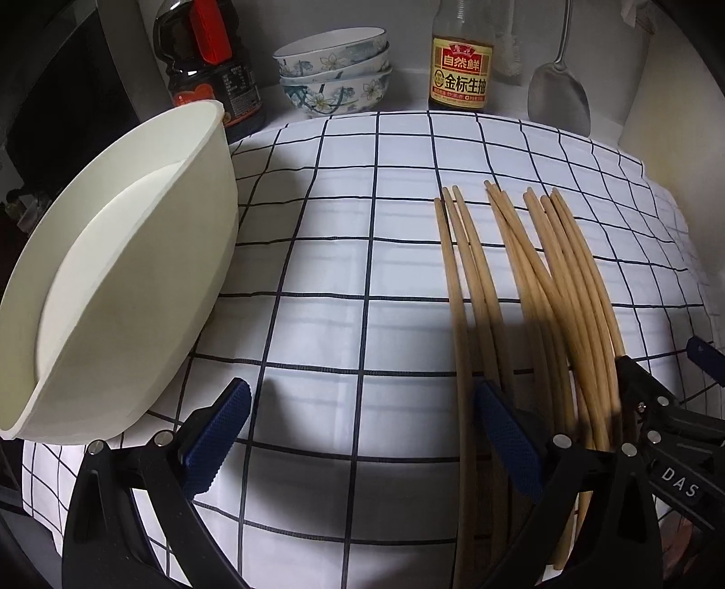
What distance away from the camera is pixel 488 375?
0.116m

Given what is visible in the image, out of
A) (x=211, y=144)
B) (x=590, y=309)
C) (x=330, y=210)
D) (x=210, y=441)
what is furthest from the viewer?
(x=330, y=210)

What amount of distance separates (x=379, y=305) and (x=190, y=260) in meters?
0.093

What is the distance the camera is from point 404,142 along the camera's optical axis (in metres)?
0.203

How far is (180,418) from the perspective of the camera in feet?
0.371

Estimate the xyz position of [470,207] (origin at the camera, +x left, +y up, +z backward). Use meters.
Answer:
(-0.073, 0.065, -0.171)

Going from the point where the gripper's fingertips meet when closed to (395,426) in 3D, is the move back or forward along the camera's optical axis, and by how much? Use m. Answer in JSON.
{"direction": "back", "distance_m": 0.020}

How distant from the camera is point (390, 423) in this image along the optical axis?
0.365ft

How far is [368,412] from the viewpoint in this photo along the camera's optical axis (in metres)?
0.114

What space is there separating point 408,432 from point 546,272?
11.8 centimetres

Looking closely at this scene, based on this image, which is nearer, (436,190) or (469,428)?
(469,428)

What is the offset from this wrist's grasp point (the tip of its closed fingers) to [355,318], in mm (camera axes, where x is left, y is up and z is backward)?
(3, 27, -6)

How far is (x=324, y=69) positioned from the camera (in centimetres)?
17.8

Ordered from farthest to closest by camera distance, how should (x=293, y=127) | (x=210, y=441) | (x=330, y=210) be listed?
(x=293, y=127), (x=330, y=210), (x=210, y=441)

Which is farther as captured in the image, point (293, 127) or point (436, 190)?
point (293, 127)

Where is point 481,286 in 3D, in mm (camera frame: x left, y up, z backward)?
(-64, 9, -140)

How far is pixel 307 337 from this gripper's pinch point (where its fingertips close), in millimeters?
32

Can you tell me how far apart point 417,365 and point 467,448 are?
4.5 centimetres

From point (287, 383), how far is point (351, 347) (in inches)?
1.35

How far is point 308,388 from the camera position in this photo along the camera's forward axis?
121mm

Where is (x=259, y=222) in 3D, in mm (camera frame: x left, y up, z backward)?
(71, 56, -177)

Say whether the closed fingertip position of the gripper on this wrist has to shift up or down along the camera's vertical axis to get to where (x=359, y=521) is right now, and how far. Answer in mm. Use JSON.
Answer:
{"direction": "down", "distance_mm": 56}

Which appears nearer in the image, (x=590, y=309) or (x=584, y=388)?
(x=584, y=388)

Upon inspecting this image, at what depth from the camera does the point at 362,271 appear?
150mm

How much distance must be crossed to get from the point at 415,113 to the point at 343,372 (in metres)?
0.234

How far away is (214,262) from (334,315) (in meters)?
0.067

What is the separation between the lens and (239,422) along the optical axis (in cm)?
9.5
